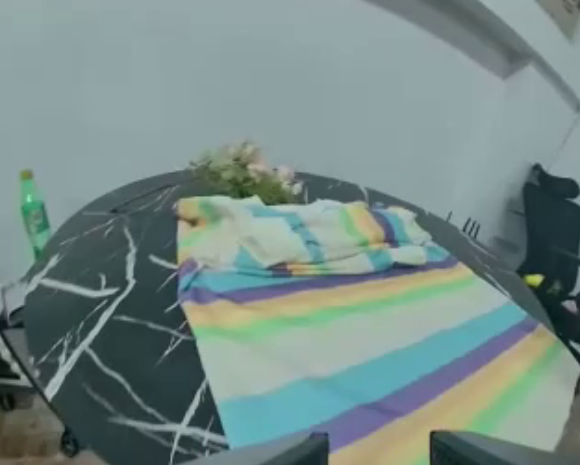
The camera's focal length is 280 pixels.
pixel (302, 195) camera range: 634mm
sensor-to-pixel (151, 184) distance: 573mm
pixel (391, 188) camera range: 1246mm
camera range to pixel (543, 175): 1193mm
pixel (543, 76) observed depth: 1008mm
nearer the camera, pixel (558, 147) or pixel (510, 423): pixel (510, 423)
